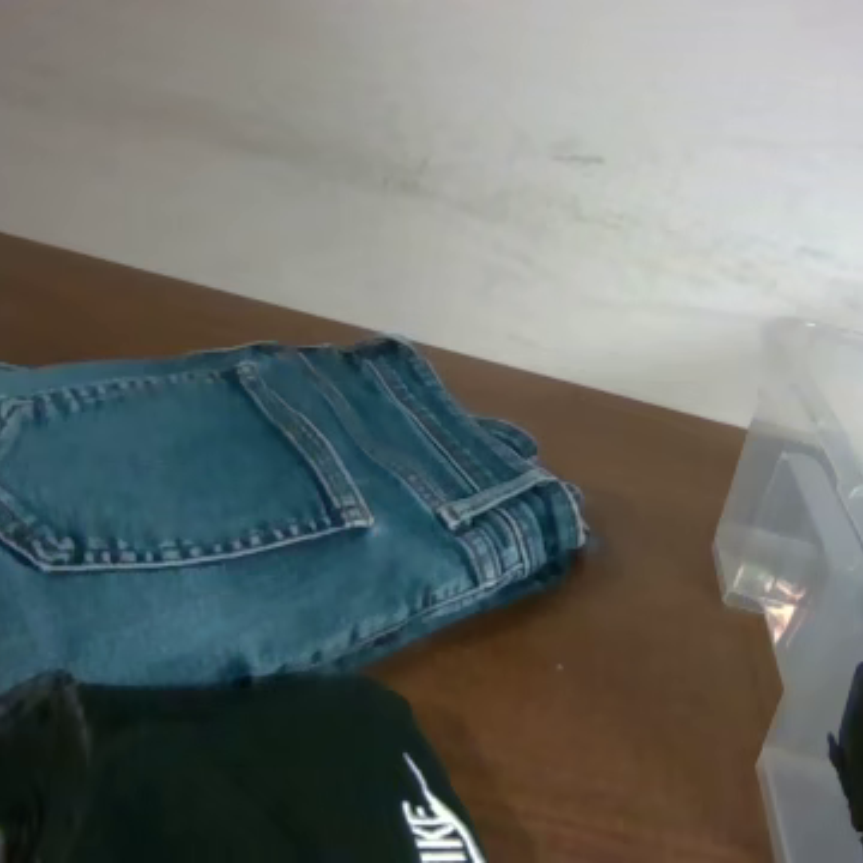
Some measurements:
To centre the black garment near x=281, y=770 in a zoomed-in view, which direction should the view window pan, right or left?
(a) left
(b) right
(a) left
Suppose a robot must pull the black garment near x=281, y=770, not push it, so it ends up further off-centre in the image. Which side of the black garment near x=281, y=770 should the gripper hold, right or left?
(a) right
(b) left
(b) left
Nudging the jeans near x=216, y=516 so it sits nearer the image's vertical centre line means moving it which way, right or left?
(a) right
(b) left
(a) right
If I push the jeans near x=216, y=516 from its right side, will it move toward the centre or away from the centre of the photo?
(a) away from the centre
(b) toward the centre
(a) away from the centre
